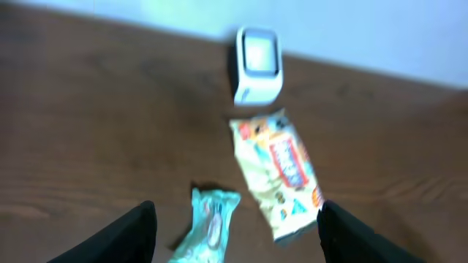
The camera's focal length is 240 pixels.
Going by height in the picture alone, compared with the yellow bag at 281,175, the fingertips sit lower.
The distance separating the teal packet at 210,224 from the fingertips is 253 millimeters.
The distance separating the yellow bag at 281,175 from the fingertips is 319 millimeters.
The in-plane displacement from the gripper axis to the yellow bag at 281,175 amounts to 78 millimeters to the right and 171 millimeters down.
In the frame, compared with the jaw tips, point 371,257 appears lower.
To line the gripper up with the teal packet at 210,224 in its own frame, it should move 35 millimeters to the left and 187 millimeters down.
